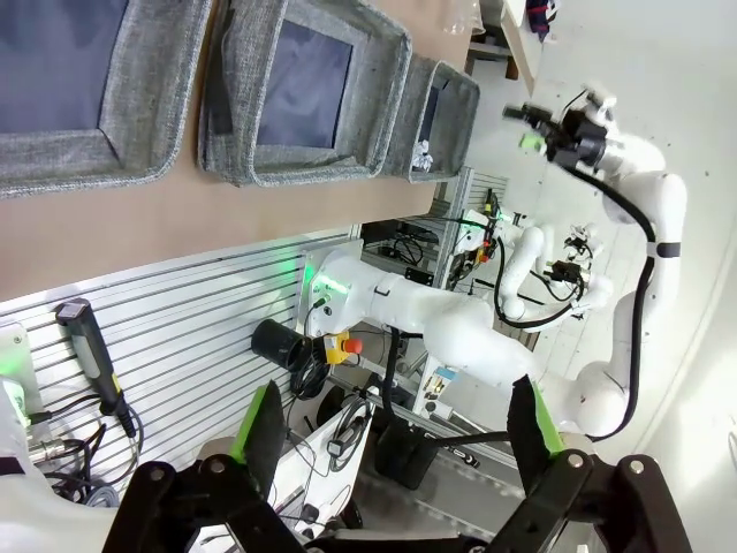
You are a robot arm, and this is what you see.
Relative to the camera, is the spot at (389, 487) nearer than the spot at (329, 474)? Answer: No.
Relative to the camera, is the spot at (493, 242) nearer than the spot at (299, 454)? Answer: No.
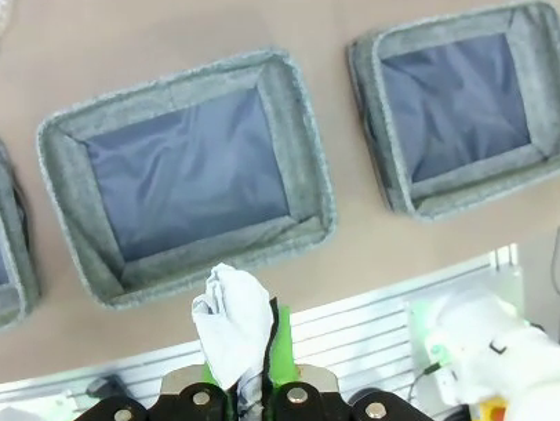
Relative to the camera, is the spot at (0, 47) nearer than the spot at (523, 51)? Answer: Yes.
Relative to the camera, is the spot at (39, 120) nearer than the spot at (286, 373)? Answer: No.
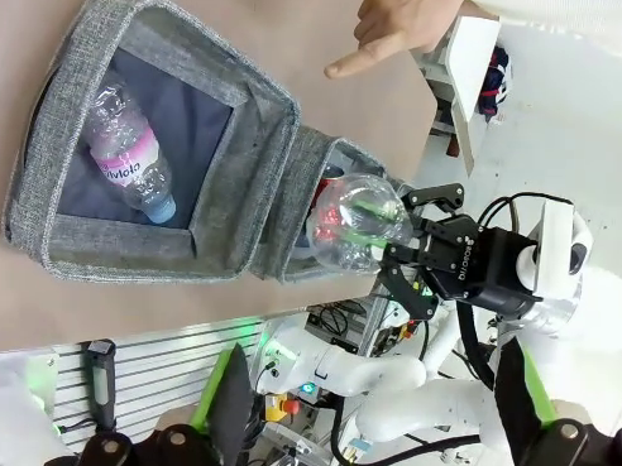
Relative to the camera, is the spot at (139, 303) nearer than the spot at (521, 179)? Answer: Yes.
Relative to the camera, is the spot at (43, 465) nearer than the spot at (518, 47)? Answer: Yes.
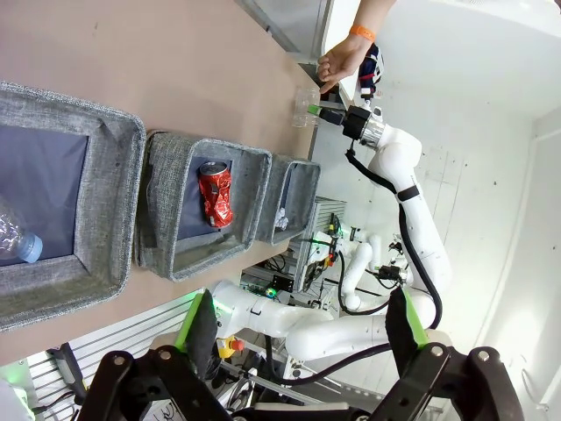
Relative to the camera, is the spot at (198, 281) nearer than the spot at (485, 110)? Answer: Yes.
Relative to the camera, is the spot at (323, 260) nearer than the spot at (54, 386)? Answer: No.
